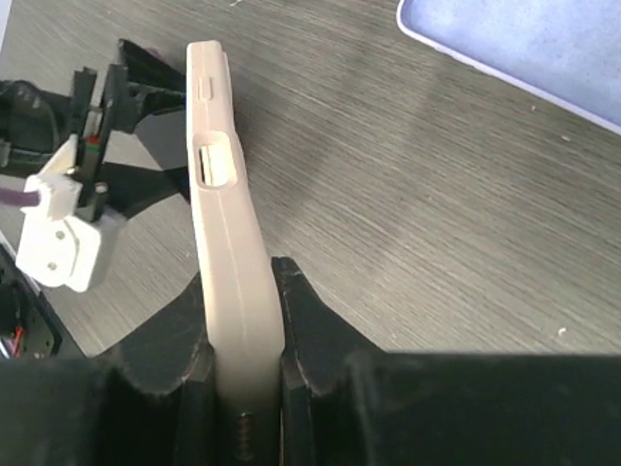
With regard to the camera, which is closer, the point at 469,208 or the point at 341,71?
the point at 469,208

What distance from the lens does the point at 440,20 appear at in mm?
305

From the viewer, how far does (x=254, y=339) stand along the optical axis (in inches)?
3.24

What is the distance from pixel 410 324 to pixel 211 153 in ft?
0.754

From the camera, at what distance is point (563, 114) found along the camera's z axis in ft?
0.891

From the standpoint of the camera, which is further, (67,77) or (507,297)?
(67,77)

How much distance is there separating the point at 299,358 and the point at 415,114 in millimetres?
261

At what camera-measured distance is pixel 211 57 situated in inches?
6.46

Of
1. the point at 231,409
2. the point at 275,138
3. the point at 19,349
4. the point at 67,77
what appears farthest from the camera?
the point at 19,349

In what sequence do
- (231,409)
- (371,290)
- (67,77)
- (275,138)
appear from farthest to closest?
(67,77) > (275,138) > (371,290) > (231,409)

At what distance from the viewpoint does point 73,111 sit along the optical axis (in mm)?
298

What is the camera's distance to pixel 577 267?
0.885ft

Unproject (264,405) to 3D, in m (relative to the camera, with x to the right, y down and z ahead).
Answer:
(-0.007, 0.025, 0.082)

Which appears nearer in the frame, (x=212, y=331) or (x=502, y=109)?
(x=212, y=331)

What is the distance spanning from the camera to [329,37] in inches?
13.99

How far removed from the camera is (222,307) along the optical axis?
0.085m

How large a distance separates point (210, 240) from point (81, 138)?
0.235 metres

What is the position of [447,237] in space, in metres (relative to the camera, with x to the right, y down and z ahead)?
(0.074, 0.002, 0.309)

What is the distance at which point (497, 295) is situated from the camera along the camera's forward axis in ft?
0.961

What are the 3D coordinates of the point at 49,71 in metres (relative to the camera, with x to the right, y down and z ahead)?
(-0.297, -0.182, 0.599)

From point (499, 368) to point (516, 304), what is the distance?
0.269 m

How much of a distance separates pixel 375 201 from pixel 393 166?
0.024 meters

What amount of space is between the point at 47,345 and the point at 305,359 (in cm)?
58.6
